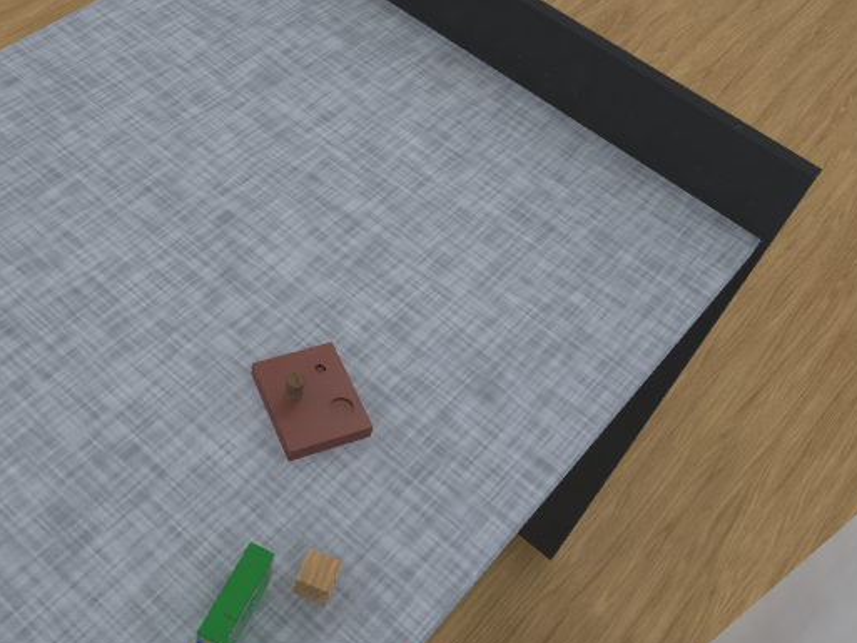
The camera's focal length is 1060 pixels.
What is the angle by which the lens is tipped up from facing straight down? About 38°.
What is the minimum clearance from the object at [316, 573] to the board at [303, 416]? About 98 mm.
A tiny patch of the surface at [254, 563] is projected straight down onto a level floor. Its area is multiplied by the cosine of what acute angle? About 1°.
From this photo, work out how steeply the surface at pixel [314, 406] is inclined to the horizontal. About 0°.
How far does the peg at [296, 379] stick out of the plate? About 27 mm.
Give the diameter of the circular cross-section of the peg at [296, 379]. About 17 mm.
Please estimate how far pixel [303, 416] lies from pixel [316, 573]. About 156 mm.
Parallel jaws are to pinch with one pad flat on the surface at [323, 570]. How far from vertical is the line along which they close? About 0°.
